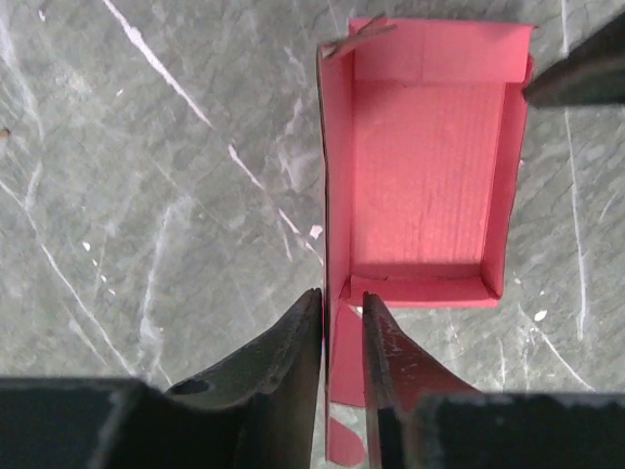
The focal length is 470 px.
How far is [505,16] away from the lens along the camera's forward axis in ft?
0.689

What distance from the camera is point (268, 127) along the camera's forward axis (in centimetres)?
24.0

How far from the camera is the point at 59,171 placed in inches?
10.19

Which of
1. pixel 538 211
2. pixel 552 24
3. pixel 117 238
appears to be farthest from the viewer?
pixel 117 238

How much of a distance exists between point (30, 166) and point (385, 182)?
0.606 ft

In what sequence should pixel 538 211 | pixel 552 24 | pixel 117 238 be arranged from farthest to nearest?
pixel 117 238 → pixel 538 211 → pixel 552 24

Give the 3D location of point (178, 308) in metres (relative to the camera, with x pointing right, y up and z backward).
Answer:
(-0.078, -0.044, -0.284)

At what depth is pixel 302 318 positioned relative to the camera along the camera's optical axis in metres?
0.115

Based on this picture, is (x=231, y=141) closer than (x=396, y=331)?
No

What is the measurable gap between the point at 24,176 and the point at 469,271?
0.244m

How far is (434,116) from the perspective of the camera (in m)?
0.228

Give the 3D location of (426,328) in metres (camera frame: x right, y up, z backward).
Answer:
(0.069, -0.057, -0.275)

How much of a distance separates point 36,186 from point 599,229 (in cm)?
30.6

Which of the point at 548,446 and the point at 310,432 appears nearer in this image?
the point at 548,446

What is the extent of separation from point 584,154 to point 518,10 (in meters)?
0.080

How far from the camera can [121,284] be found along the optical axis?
0.923 feet

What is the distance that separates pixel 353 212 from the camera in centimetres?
25.0

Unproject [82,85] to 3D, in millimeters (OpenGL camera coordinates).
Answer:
(-111, 73, -241)

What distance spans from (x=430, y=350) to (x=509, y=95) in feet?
0.505

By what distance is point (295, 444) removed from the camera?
9.3 cm

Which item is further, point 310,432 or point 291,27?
point 291,27

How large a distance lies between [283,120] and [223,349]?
14.4cm

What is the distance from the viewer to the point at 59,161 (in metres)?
0.257
